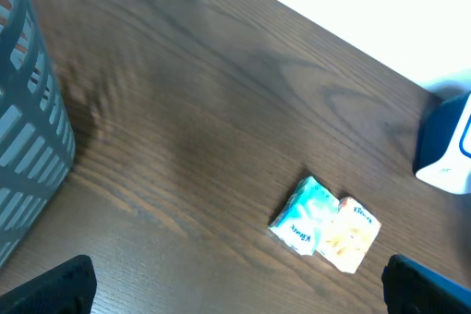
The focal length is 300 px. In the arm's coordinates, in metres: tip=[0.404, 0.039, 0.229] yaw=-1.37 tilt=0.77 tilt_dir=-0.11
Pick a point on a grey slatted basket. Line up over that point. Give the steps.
Grey slatted basket: at (6, 130)
Where the gripper would land: (170, 255)
Error right in the picture ≈ -0.116 m
Error up in the picture ≈ 0.076 m
Picture right, in the arm's axes = (cos(yaw), sin(yaw)) = (cos(-1.37), sin(-1.37)) = (0.199, -0.980)
Picture up, in the arm's axes = (-sin(yaw), cos(yaw)) = (0.980, 0.199)
Move = error right · picture right + error up · picture up = -0.116 · (0.199, -0.980) + 0.076 · (0.980, 0.199) = (0.051, 0.129) m
Target = tip + move = (0.404, 0.039) + (0.051, 0.129) = (0.455, 0.168) m
Distance to move = √(0.051² + 0.129²) = 0.139 m
Lined up already (within 0.02 m)? 0.139 ≥ 0.02, so no
